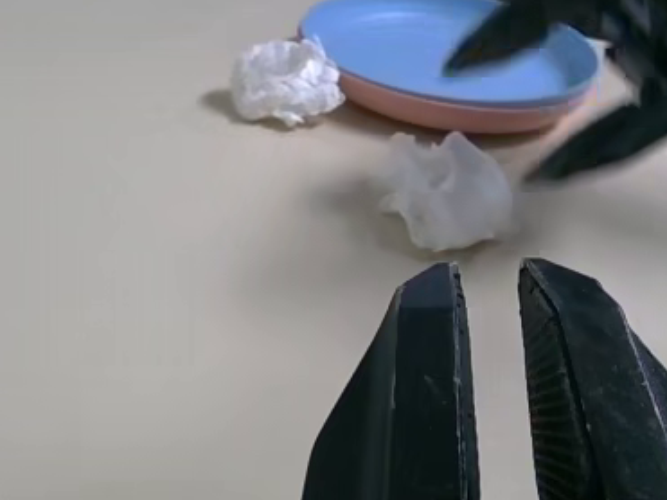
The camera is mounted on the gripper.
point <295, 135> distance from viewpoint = 37 centimetres
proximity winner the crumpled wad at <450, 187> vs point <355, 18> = The crumpled wad at <450, 187>
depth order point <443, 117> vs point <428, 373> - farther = Point <443, 117>
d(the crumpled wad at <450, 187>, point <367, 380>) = 23 centimetres
